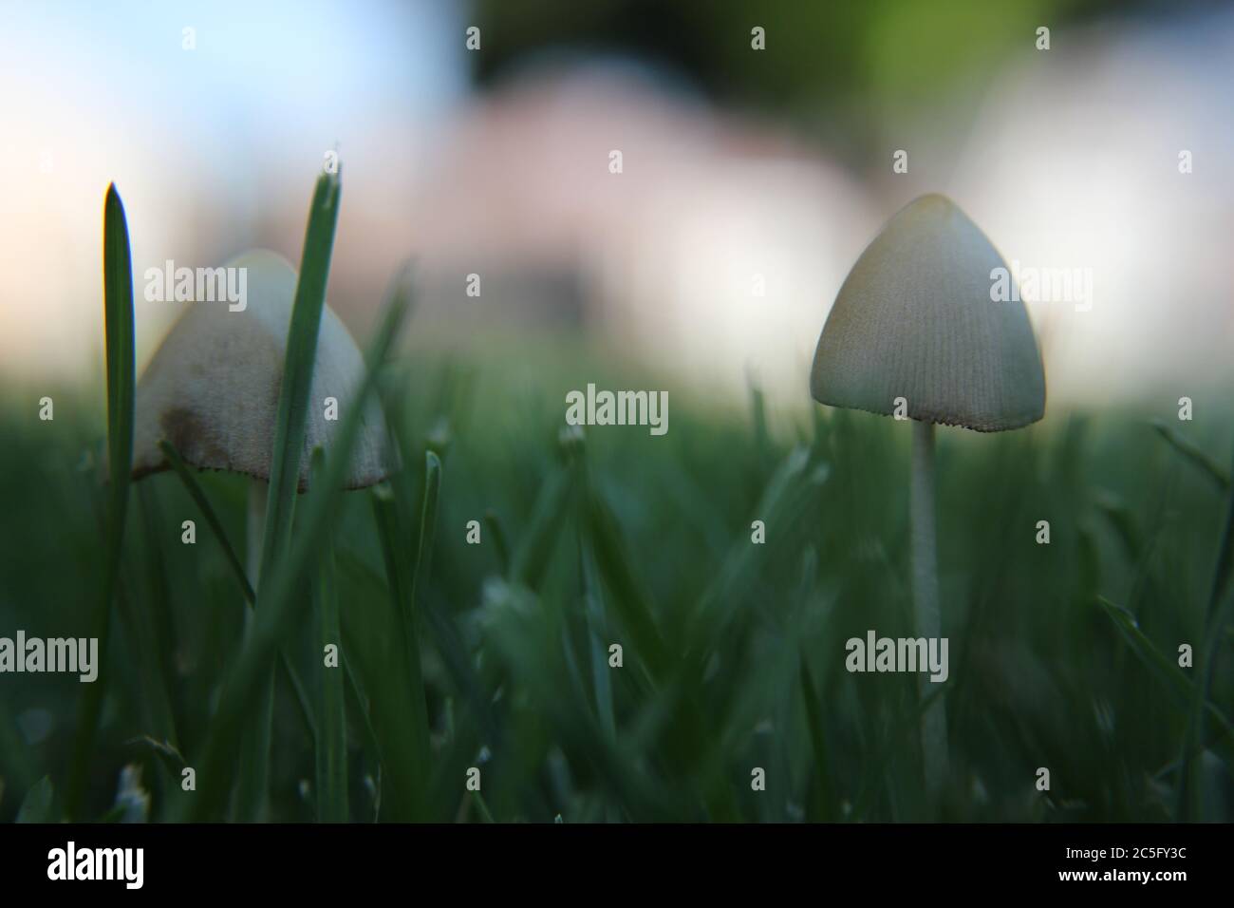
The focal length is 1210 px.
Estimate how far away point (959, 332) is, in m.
0.12
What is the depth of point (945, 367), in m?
0.12
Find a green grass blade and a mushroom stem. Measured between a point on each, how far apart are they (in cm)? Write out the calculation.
Green grass blade: pixel (291, 455), depth ≈ 10.7 cm
Mushroom stem: pixel (925, 595), depth ≈ 11.8 cm
Difference in the image plane ≈ 6.1 cm
Depth difference = 11.8 − 10.7 = 1.1 cm
Distance = √(difference in the image plane² + depth difference²) = √(6.1² + 1.1²) = 6.2 cm
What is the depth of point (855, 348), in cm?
11.7
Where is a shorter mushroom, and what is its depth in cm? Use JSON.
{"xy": [245, 390], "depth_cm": 11.7}
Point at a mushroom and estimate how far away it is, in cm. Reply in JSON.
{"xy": [928, 367], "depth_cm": 11.5}
